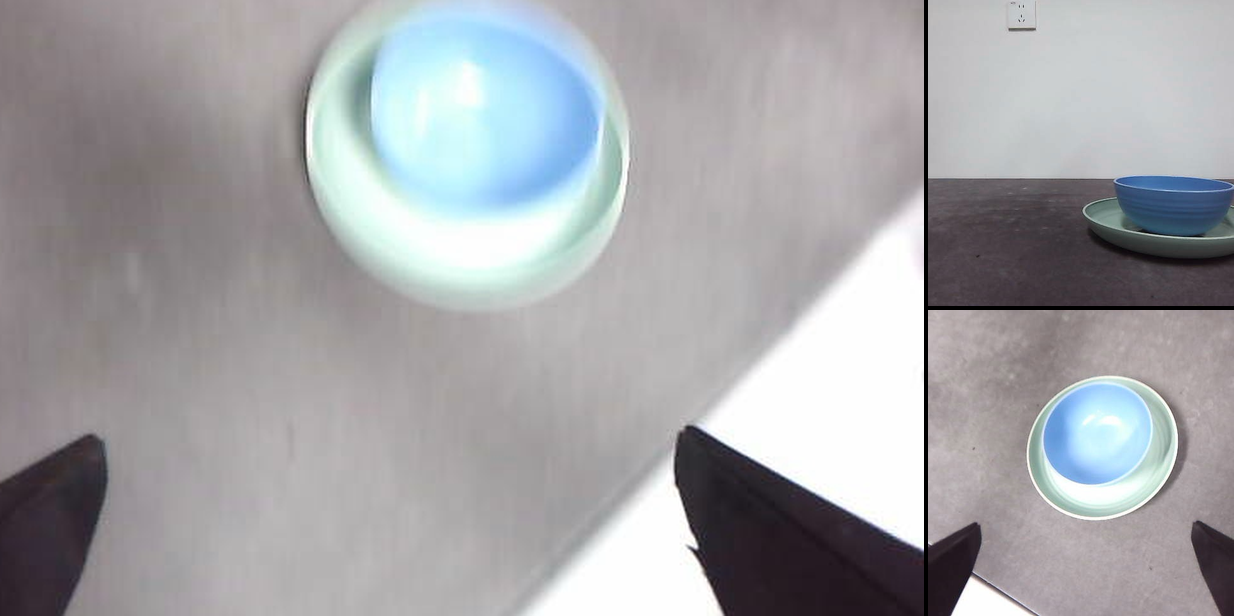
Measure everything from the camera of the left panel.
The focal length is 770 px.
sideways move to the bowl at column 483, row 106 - 5.6cm to the right
